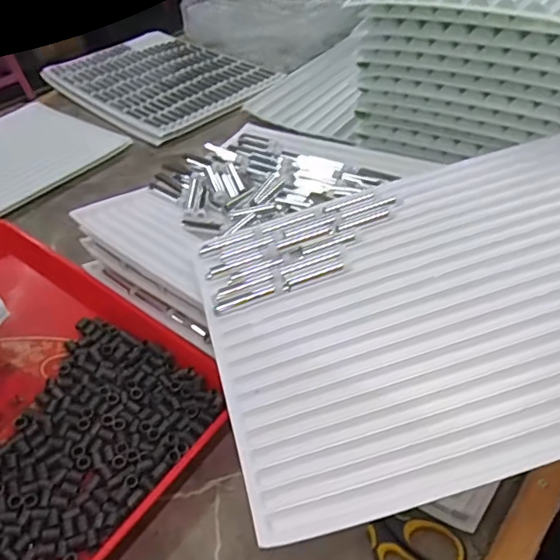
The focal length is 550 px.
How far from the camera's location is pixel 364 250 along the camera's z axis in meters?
0.513

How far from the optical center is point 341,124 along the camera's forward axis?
96.6cm

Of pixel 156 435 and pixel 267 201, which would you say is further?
pixel 267 201

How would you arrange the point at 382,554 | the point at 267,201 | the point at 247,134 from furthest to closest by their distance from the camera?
the point at 247,134 → the point at 267,201 → the point at 382,554

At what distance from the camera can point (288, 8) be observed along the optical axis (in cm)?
120.6

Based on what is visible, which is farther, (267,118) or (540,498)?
(267,118)

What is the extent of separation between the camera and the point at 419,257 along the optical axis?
1.634ft

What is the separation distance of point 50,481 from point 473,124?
60.7 centimetres

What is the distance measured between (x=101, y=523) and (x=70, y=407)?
11.8 cm

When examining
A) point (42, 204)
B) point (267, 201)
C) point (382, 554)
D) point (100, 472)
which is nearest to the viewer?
point (382, 554)

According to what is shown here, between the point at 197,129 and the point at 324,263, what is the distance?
63.3 cm

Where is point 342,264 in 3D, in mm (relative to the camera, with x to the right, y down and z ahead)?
(57, -14, 505)

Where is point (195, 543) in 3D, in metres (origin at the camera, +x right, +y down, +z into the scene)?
(-0.072, 0.224, 0.472)

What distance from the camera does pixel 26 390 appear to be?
21.86 inches

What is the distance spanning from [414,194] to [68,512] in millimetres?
439

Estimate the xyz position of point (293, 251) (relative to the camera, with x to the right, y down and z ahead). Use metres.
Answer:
(0.013, -0.027, 0.527)

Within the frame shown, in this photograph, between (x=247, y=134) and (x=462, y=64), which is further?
(x=247, y=134)

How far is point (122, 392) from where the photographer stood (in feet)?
1.824

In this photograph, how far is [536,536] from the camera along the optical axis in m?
0.428

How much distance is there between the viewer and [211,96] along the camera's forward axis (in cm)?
114.2

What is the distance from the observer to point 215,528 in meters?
0.478

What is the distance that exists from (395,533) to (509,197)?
31.7cm

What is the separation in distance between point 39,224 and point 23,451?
0.443 meters
